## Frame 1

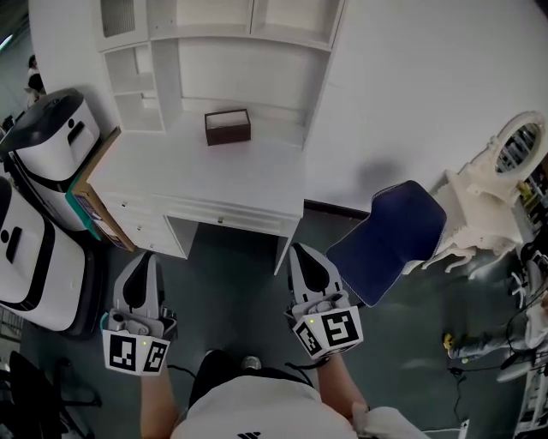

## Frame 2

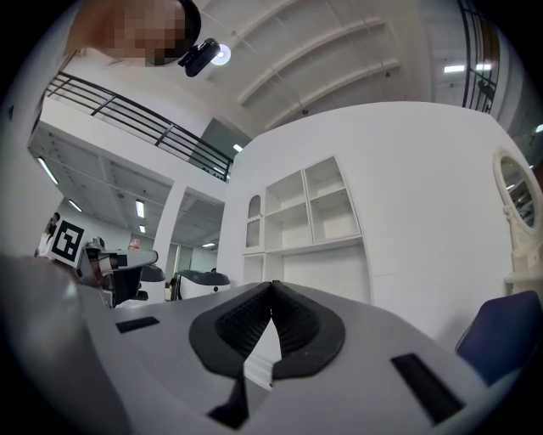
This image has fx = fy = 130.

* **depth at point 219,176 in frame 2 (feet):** 8.5
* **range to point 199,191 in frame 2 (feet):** 6.6
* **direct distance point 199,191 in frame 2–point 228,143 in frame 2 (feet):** 9.1
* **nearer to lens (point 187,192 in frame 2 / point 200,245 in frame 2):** point 187,192 in frame 2
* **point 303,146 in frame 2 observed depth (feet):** 4.6
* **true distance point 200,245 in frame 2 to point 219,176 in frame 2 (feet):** 15.7
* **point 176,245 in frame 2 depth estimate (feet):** 18.2
